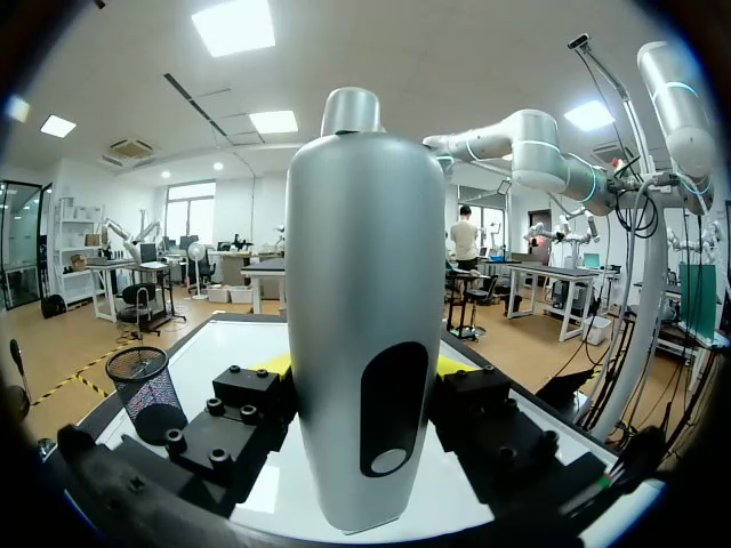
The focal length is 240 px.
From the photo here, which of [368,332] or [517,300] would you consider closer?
[368,332]

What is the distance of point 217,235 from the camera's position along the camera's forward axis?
480.0cm

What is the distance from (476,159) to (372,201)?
27.26 inches

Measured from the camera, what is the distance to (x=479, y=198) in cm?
468.6

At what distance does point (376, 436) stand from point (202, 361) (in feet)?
1.424

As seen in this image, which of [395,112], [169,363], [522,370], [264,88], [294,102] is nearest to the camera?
[169,363]

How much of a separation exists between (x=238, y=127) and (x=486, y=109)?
331.1cm

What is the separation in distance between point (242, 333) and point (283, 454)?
15.32 inches

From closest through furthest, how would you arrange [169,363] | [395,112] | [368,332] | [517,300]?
1. [368,332]
2. [169,363]
3. [395,112]
4. [517,300]

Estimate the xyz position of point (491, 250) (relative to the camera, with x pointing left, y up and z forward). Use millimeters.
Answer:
(-2389, 303, 4103)

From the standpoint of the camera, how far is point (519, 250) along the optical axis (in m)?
4.920

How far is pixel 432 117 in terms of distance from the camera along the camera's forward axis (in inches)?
103.79

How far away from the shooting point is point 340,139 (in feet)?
0.222

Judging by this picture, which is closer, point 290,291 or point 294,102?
point 290,291

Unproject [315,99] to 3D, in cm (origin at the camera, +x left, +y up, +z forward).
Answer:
(57.0, 194.4, 228.6)

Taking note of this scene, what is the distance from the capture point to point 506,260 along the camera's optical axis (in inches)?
146.81

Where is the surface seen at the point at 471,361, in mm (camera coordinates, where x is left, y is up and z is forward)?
(-209, -186, 416)

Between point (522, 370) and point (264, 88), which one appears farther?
point (264, 88)

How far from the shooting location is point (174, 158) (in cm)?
313.0

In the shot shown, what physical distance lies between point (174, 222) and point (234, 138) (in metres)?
3.362

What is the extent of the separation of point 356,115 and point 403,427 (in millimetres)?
402

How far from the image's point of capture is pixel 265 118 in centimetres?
253.2

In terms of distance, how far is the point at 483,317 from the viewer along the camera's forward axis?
303.7cm
